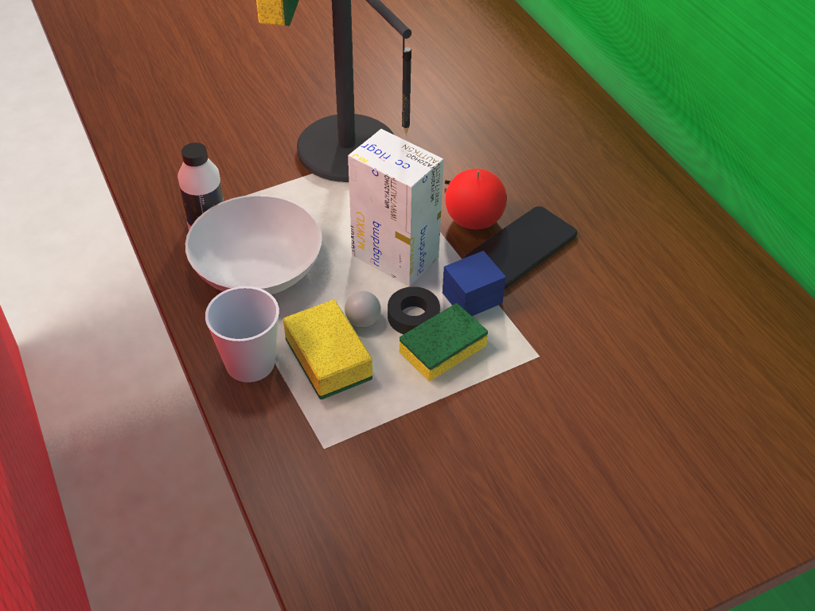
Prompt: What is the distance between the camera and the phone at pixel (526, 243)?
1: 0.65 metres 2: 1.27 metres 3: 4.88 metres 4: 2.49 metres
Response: 2

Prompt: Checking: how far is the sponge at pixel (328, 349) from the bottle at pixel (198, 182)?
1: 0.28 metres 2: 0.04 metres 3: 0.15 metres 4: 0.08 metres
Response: 1

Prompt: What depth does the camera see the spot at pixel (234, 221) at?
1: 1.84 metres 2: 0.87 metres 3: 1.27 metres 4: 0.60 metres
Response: 3

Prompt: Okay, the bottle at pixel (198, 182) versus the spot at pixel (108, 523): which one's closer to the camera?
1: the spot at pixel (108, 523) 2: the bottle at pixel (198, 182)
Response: 2

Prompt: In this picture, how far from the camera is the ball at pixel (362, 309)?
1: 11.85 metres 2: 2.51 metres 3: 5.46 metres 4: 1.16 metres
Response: 4

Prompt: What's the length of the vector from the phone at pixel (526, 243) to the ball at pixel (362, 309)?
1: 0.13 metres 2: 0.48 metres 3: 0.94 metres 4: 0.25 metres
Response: 4

